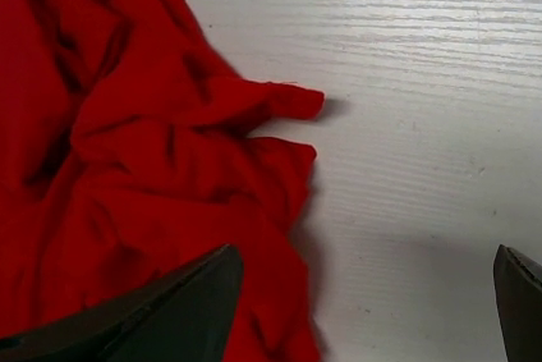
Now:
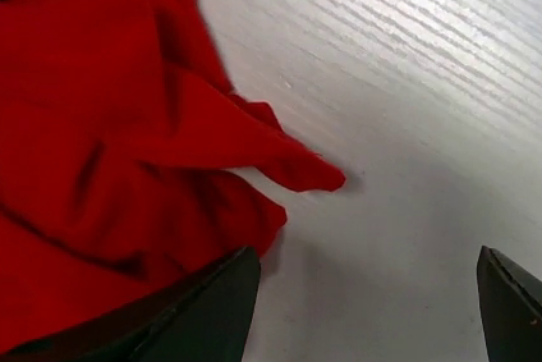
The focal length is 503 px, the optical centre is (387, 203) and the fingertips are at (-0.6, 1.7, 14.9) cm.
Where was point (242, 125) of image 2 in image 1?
[246, 88]
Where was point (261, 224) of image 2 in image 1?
[296, 158]
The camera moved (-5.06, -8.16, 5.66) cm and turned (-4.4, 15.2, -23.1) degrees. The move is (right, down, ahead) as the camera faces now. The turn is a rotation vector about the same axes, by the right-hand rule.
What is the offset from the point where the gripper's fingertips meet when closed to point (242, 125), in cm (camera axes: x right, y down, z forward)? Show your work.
Match in image 1: (246, 88)
Lens distortion: small
With the camera's turn undone = (246, 88) rotated by (4.4, -15.2, 23.1) degrees = (161, -49)
Parallax in y = -49 - 125 = -174 px
Pixels from centre = -49 - 203 = -252 px
Depth = (focal length · move down - pixels from centre · move ahead) / parallax = (503 · (-8.16) - (-252) · 5.66) / (-174) = (-4104.48 - (-1426.32)) / (-174) = -2678.16 / (-174) = 15.4 cm
Right of the camera = (x - centre x) · depth / focal length = (242 - 387) · 15.4 / 503 = -4.4 cm
Down from the camera = (y - centre y) · depth / focal length = (125 - 203) · 15.4 / 503 = -2.4 cm
From the fingertips = (right, down, depth) - fingertips = (-4.4, -2.4, 15.4) - (-0.6, 1.7, 14.9) = (-3.8, -4.1, 0.5) cm
Is that point where the fingertips would close? no
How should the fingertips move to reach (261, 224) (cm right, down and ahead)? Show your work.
Match in image 1: (296, 158)
Lens distortion: small
With the camera's turn undone = (296, 158) rotated by (4.4, -15.2, 23.1) degrees = (186, 50)
Parallax in y = 50 - 224 = -174 px
Pixels from centre = 50 - 203 = -153 px
Depth = (focal length · move down - pixels from centre · move ahead) / parallax = (503 · (-8.16) - (-153) · 5.66) / (-174) = (-4104.48 - (-865.98)) / (-174) = -3238.5 / (-174) = 18.6 cm
Right of the camera = (x - centre x) · depth / focal length = (261 - 387) · 18.6 / 503 = -4.7 cm
Down from the camera = (y - centre y) · depth / focal length = (224 - 203) · 18.6 / 503 = 0.8 cm
From the fingertips = (right, down, depth) - fingertips = (-4.7, 0.8, 18.6) - (-0.6, 1.7, 14.9) = (-4.1, -0.9, 3.7) cm
Is that point where the fingertips would close? no
